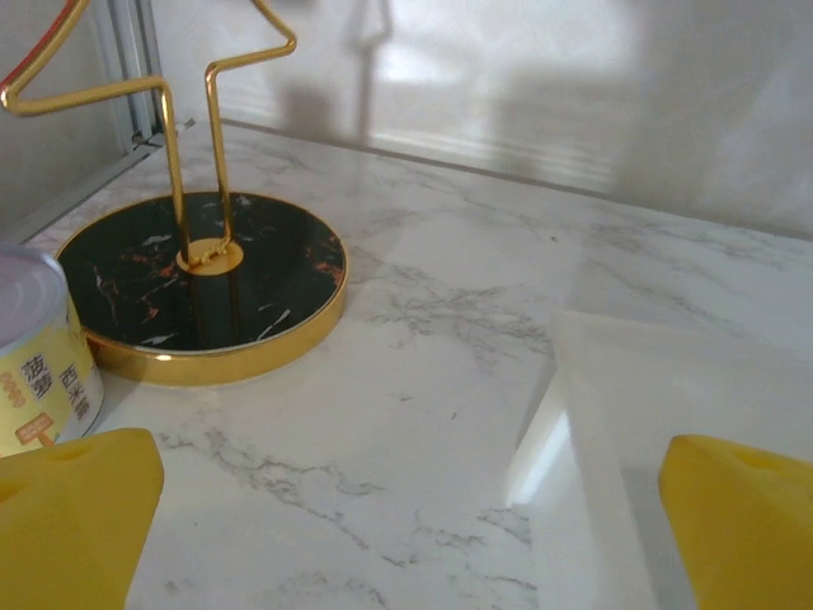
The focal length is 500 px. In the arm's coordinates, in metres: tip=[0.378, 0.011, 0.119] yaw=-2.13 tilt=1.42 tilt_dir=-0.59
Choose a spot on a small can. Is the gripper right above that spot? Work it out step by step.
Small can: at (52, 390)
Going straight down, the gripper lands: below the image
Error right in the image ≈ -0.123 m
Error up in the image ≈ 0.065 m
Image right, in the arm's axes = (cos(yaw), sin(yaw)) = (cos(-2.13), sin(-2.13)) = (-0.531, -0.848)
Image up, in the arm's axes = (-sin(yaw), cos(yaw)) = (0.848, -0.531)
Move = error right × image right + error up × image up = -0.123 × (-0.531, -0.848) + 0.065 × (0.848, -0.531) = (0.120, 0.070) m
Goal = tip + move = (0.378, 0.011) + (0.120, 0.070) = (0.498, 0.081) m
Distance to move = √(0.120² + 0.070²) = 0.139 m
Lined up (within 0.02 m)? 0.139 ≥ 0.02, so no
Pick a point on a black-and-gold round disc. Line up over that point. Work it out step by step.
Black-and-gold round disc: at (168, 324)
Going straight down, the gripper lands: below the image
Error right in the image ≈ -0.104 m
Error up in the image ≈ 0.121 m
Image right, in the arm's axes = (cos(yaw), sin(yaw)) = (cos(-2.13), sin(-2.13)) = (-0.531, -0.848)
Image up, in the arm's axes = (-sin(yaw), cos(yaw)) = (0.848, -0.531)
Move = error right × image right + error up × image up = -0.104 × (-0.531, -0.848) + 0.121 × (0.848, -0.531) = (0.158, 0.024) m
Goal = tip + move = (0.378, 0.011) + (0.158, 0.024) = (0.536, 0.035) m
Distance to move = √(0.158² + 0.024²) = 0.160 m
Lined up to begin with (within 0.02 m)? 0.160 ≥ 0.02, so no
